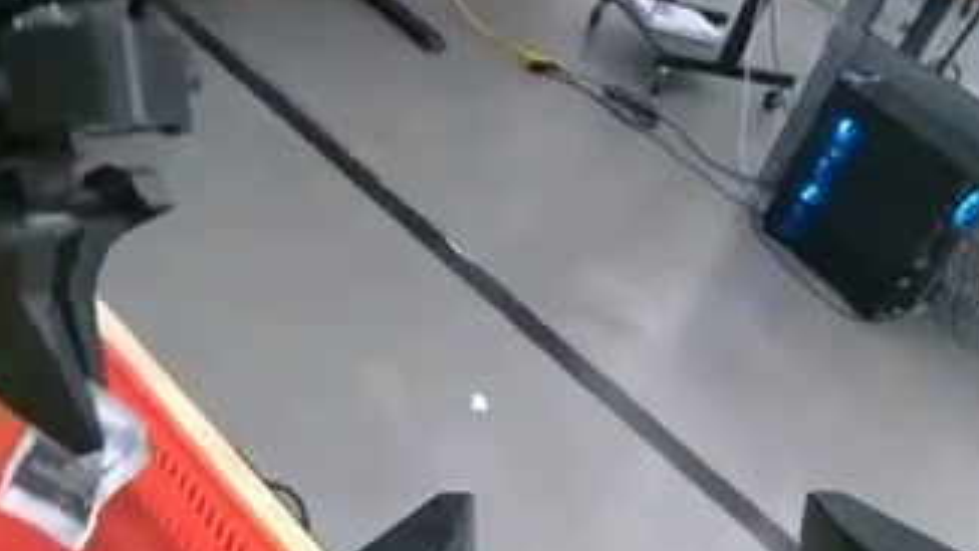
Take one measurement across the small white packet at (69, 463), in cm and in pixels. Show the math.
Physical size: about 3.7 cm
Edge pixels: (25, 431), (113, 495)
Apparent size = sqrt((113 - 25)^2 + (495 - 431)^2) = 109 px
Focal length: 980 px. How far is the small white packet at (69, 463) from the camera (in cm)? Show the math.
Distance = focal length * physical size / apparent size = 980 * 3.7 / 109 = 33.3 cm
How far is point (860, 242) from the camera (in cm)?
269.2
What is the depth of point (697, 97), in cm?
346.4
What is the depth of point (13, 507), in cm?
33.9
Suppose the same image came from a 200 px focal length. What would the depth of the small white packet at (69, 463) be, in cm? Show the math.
Distance = focal length * physical size / apparent size = 200 * 3.7 / 109 = 6.8 cm
